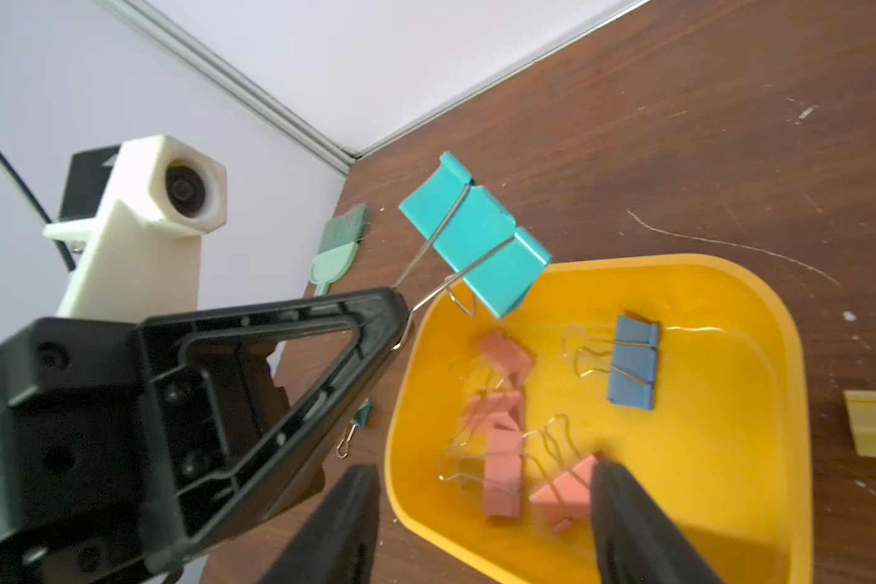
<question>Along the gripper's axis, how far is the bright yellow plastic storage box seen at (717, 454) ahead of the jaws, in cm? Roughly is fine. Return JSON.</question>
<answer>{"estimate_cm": 10}</answer>
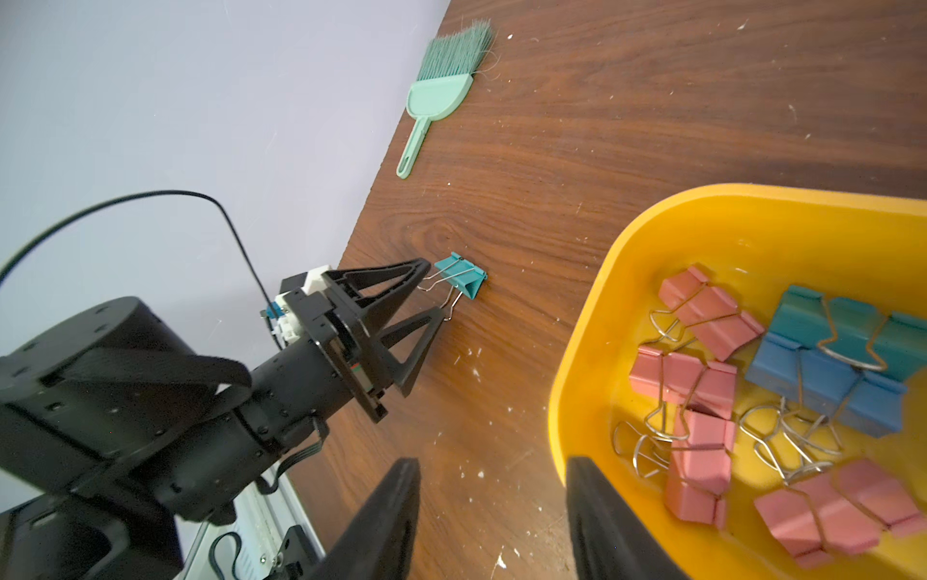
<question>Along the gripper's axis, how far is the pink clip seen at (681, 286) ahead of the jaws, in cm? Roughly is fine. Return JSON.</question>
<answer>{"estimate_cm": 12}</answer>
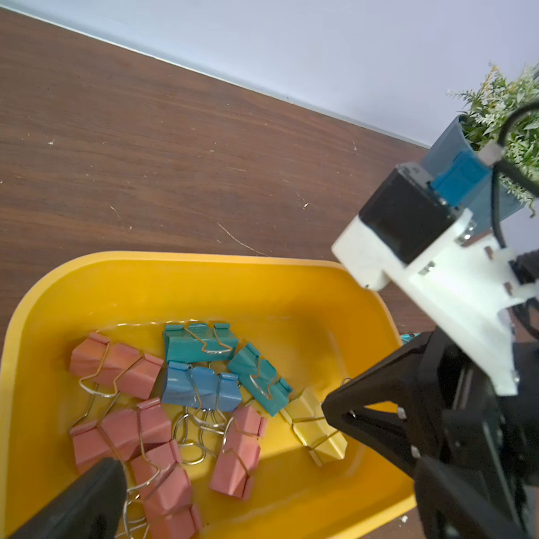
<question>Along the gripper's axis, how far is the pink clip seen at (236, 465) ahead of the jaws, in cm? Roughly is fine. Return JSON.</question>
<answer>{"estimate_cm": 7}</answer>
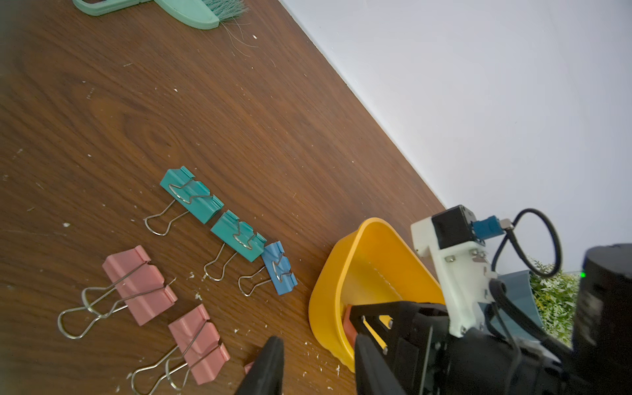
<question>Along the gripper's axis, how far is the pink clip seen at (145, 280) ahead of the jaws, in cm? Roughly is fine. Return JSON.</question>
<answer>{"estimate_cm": 7}</answer>
